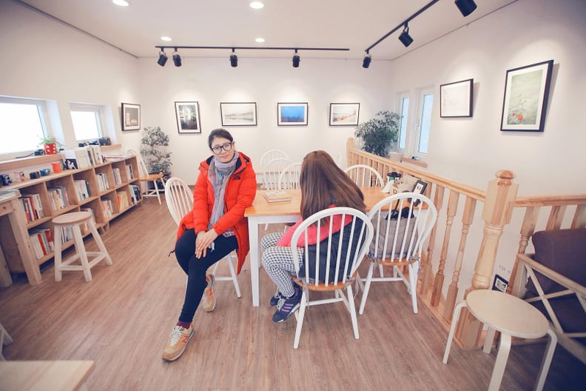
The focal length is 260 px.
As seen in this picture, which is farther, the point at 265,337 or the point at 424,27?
the point at 424,27

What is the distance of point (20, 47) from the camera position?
269 cm

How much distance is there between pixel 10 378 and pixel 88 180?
3.38m

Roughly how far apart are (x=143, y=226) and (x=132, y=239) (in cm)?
47

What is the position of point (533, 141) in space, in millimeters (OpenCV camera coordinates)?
(2493, -565, 2670)

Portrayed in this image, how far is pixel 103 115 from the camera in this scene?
14.1 feet

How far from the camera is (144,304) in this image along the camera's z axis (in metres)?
2.12

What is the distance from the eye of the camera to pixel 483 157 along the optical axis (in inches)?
130

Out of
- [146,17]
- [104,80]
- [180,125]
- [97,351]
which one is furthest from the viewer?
[180,125]

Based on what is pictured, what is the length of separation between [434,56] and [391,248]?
3.85 meters

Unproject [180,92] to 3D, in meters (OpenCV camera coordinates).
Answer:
(-2.33, -2.13, 5.30)

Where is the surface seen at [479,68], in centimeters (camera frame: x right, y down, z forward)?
(239, -163, 330)

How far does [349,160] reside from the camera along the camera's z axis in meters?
4.39

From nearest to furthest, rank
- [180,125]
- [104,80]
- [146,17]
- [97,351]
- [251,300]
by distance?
[97,351] → [251,300] → [146,17] → [104,80] → [180,125]

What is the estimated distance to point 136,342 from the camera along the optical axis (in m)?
1.75

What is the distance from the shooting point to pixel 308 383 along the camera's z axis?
1.47 m

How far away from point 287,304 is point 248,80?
4824 millimetres

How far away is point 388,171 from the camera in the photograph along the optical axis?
3170 mm

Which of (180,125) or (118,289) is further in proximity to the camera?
(180,125)

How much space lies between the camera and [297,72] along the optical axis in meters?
5.40

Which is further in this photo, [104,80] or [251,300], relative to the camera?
[104,80]

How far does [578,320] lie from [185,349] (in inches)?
89.6

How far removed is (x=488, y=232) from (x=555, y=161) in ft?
5.80
